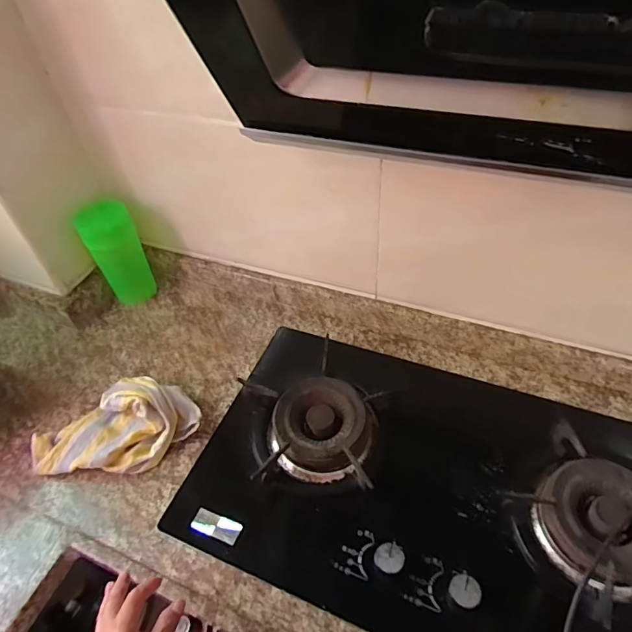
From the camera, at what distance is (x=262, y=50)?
443 mm

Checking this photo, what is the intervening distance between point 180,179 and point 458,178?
504 mm

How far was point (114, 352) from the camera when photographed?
2.825 ft

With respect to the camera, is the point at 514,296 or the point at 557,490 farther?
the point at 514,296

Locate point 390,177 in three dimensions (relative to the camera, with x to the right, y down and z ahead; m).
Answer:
(0.110, -0.203, 0.660)

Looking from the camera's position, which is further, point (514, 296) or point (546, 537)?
point (514, 296)

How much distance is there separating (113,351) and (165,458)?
26.8 cm

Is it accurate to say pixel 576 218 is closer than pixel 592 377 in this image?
Yes

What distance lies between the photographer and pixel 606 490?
59.8 cm

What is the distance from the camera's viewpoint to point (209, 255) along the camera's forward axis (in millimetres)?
948

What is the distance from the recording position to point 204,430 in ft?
2.426

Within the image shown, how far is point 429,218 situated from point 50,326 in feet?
2.555

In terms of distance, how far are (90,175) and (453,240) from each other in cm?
66.7

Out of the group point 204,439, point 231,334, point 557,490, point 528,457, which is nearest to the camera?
point 557,490

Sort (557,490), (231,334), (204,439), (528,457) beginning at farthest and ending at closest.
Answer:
1. (231,334)
2. (204,439)
3. (528,457)
4. (557,490)

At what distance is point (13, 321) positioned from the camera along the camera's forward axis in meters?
0.935

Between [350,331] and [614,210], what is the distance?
46.4 centimetres

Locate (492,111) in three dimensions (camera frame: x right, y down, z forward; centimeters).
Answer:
(17.5, -20.2, 44.6)

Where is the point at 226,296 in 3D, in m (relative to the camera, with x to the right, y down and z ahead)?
(-0.190, -0.041, 0.964)

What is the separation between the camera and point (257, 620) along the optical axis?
0.559 meters

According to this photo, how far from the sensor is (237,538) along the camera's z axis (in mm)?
620

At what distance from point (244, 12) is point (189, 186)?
483 mm

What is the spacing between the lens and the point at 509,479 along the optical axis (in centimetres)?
64.4
